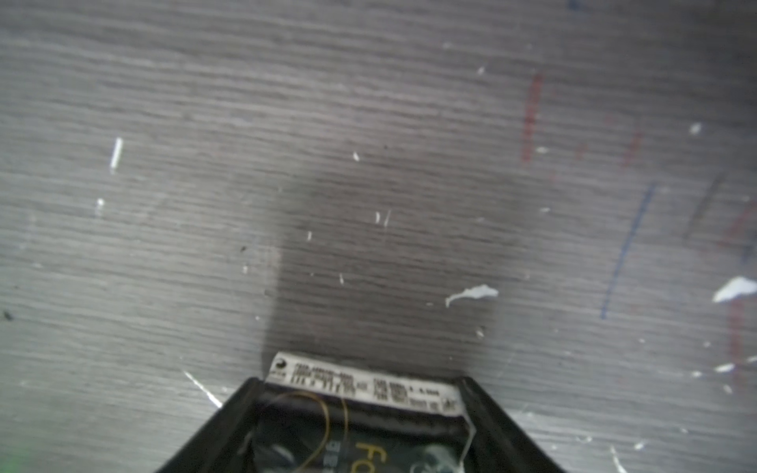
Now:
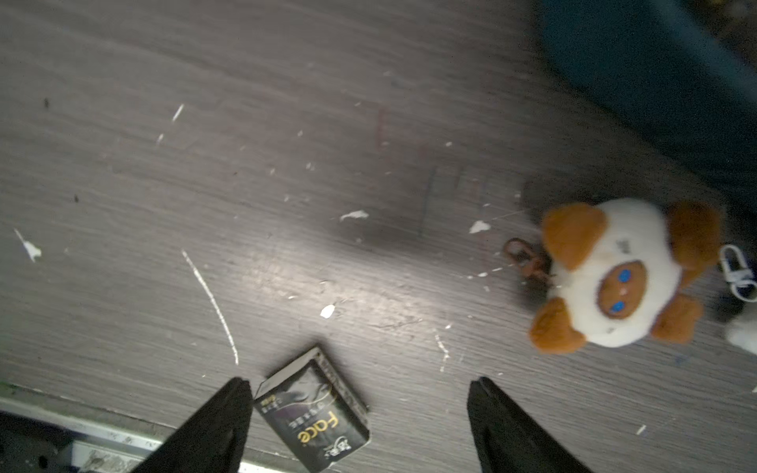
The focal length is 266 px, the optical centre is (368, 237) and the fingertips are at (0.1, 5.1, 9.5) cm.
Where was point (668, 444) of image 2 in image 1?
out of view
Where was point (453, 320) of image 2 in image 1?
[651, 437]
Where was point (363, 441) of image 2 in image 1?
out of view
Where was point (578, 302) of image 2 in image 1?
out of view
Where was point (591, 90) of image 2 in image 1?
out of view
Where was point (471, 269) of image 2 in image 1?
[702, 362]
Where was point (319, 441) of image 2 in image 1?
out of view
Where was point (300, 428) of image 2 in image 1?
out of view
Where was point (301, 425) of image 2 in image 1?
out of view
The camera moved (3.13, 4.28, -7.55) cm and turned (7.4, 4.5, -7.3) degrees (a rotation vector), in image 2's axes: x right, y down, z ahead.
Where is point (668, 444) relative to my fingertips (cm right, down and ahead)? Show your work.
In image 1: out of view, so can't triangulate
Depth by eye ≈ 18.3 cm
Right of the camera ≈ 20.8 cm
Down from the camera ≈ 13.3 cm
From the fingertips = (right, down, depth) - fingertips = (20.8, 13.3, 18.3) - (0.1, 5.1, 9.5) = (20.7, 8.2, 8.8) cm
Would the fingertips close on that exact spot? no
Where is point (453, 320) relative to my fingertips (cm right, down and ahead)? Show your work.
In image 1: (651, 437)
Lens distortion: small
With the camera's turn undone = (651, 437) rotated by (-7.4, -4.5, 7.3) degrees = (610, 514)
Shift in y = 514 - 320 = 194 px
Pixels from centre = 514 - 237 = 277 px
Depth = (focal length · move down - pixels from centre · move ahead) / shift = (266 · 4.28 - 277 · (-7.55)) / 194 = (1138.48 - (-2091.35)) / 194 = 3229.83 / 194 = 16.6 cm
Right of the camera ≈ 5.3 cm
Down from the camera ≈ 4.8 cm
From the fingertips = (right, down, depth) - fingertips = (5.3, 4.8, 16.6) - (0.1, 5.1, 9.5) = (5.2, -0.3, 7.1) cm
Would the fingertips close on that exact spot? no
